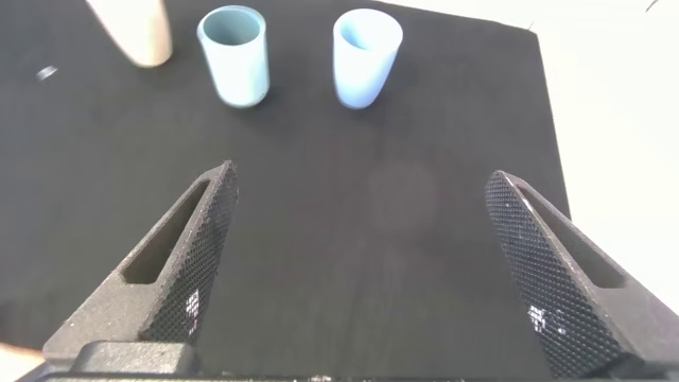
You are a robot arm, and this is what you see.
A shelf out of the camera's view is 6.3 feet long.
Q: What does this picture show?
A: A gripper's two textured fingers reach over a dark surface with two bluish cups and a partly visible beige cup-like object standing at the far side.
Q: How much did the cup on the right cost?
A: The photo can't tell us its price.
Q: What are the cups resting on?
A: They are resting on a dark, flat surface.
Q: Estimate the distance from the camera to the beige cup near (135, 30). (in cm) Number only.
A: 41.7
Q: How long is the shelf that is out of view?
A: The shelf is 6.3 feet long.
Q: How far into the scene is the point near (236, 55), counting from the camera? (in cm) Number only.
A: 37.3
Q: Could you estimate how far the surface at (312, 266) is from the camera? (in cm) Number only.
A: 36.9
